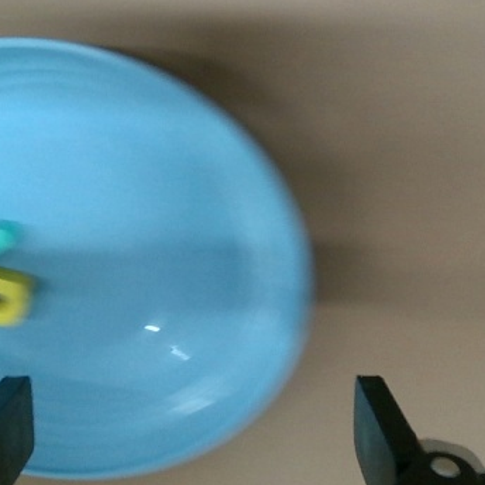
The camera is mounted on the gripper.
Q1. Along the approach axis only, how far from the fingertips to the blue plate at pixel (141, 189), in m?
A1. 0.056 m.

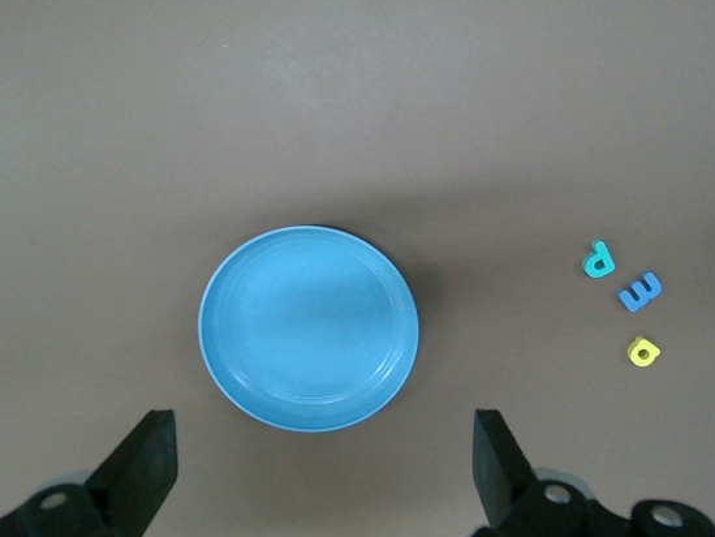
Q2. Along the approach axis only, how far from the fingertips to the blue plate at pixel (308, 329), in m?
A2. 0.303 m.

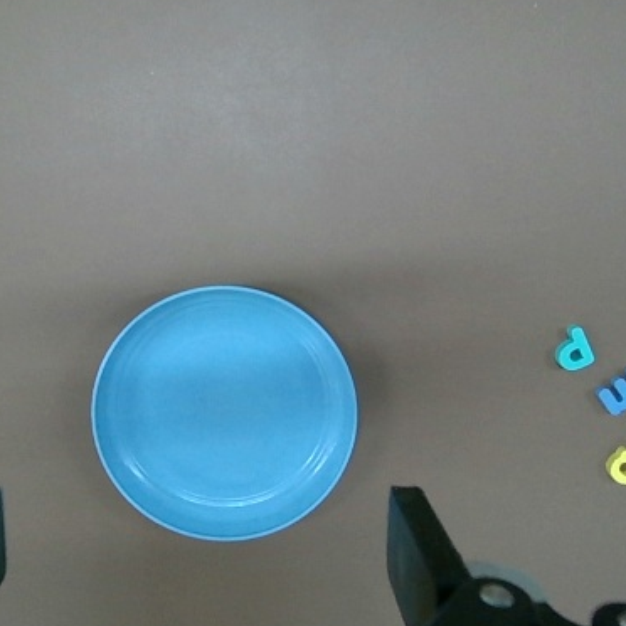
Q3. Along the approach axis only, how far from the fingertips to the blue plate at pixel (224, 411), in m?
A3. 0.331 m.

